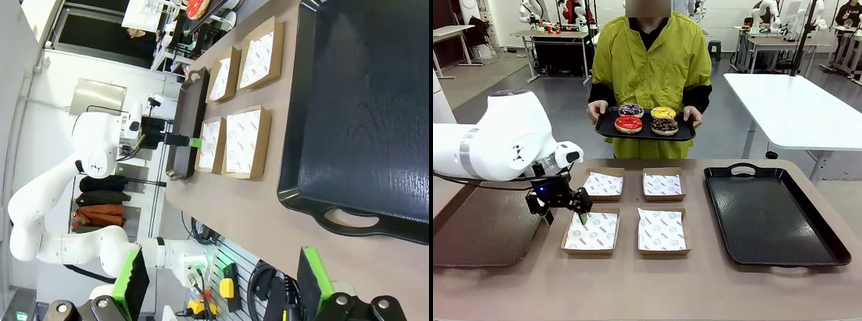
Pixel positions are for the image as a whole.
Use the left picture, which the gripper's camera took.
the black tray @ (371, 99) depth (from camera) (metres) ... 0.323
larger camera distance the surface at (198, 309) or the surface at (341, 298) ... surface at (198, 309)
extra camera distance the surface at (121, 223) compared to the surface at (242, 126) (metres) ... 3.338
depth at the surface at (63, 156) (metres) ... 3.603
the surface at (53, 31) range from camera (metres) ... 3.429
